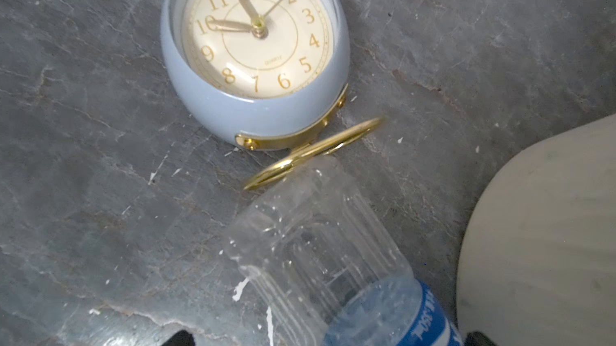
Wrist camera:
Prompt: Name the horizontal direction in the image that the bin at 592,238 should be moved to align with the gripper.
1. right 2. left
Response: 2

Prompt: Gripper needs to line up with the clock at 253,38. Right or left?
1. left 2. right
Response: 1

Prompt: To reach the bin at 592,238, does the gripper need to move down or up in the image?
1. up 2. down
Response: 1

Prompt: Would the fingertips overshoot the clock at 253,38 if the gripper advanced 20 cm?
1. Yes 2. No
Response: 1

